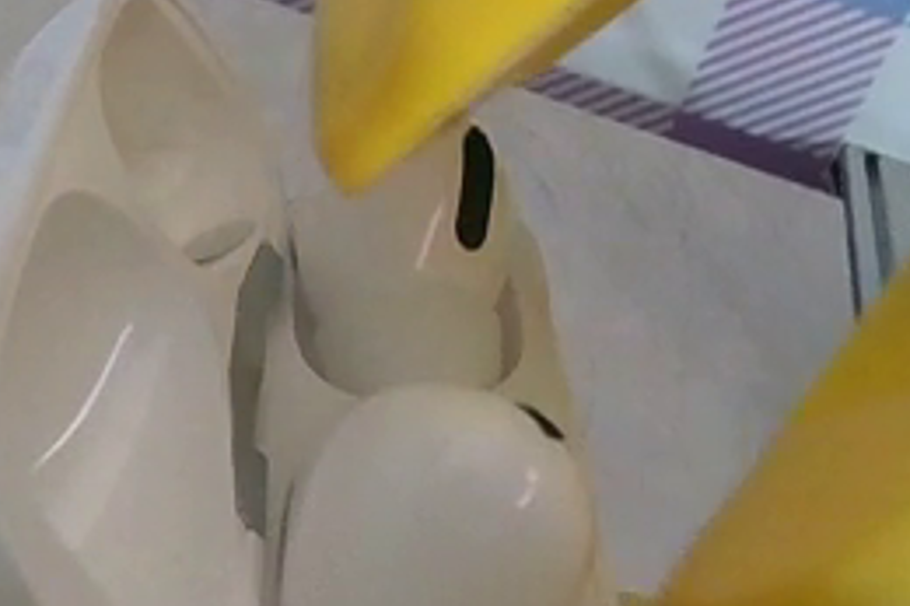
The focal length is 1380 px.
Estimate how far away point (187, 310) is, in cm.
7.8
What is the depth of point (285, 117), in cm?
63.1
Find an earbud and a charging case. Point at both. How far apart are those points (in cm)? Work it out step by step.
Earbud: at (439, 516), depth ≈ 6.7 cm
Charging case: at (89, 404), depth ≈ 6.7 cm
Offset in the image plane ≈ 1.8 cm
Depth offset = 6.7 − 6.7 = 0.0 cm
Total distance = √(offset in the image plane² + depth offset²) = √(1.8² + 0.0²) = 1.8 cm
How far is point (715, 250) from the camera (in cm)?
63.6
